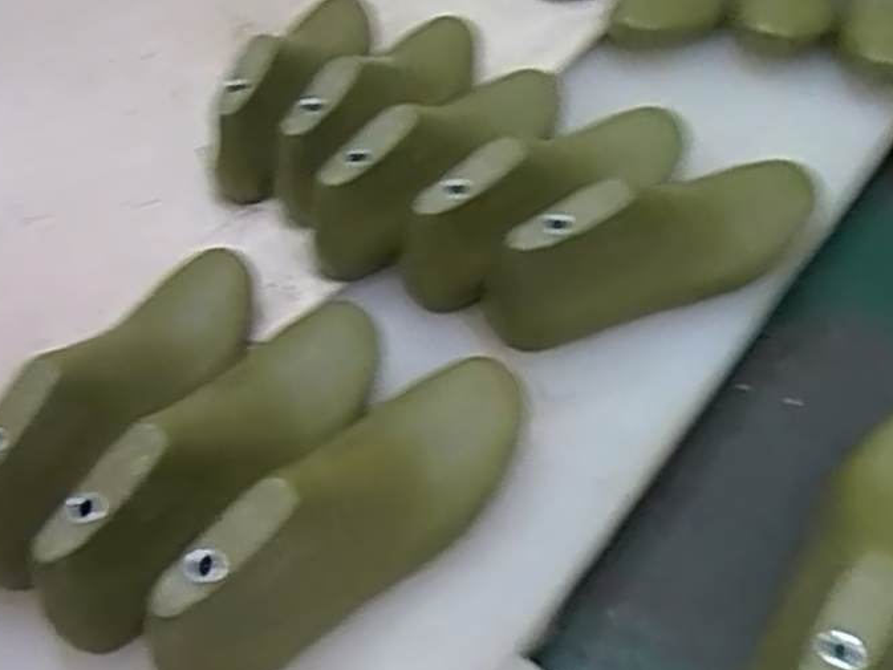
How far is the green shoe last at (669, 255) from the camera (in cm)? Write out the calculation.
Endpoints: (485, 293), (815, 190)
True span: about 21.9 cm
Span in pixels = sqrt((815 - 485)^2 + (293 - 190)^2) = 346 px
Focal length: about 980 px
Distance from the camera = focal length * true span / span in pixels = 980 * 21.9 / 346 = 62.0 cm
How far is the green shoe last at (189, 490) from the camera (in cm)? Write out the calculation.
Endpoints: (47, 616), (361, 307)
True span: about 23.7 cm
Span in pixels = sqrt((361 - 47)^2 + (616 - 307)^2) = 441 px
Distance from the camera = focal length * true span / span in pixels = 980 * 23.7 / 441 = 52.7 cm
